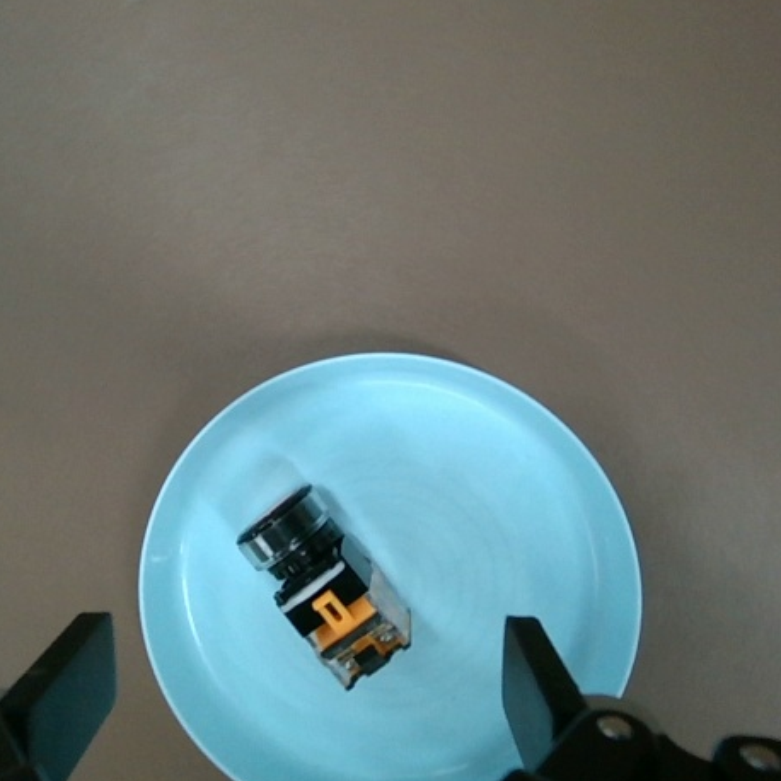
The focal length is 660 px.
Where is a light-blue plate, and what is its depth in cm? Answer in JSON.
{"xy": [486, 512], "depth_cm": 25.3}
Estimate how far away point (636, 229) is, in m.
0.245
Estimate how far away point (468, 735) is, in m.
0.261
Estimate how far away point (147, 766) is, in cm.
27.9
